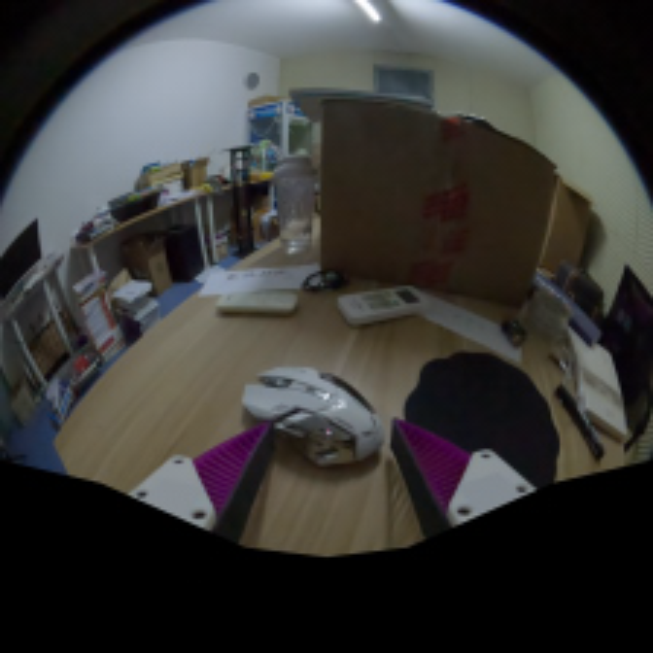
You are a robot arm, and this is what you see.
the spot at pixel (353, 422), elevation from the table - 4.5 cm.
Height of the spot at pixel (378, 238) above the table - 8.1 cm.
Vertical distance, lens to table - 20.0 cm.
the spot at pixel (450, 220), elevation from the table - 13.2 cm.
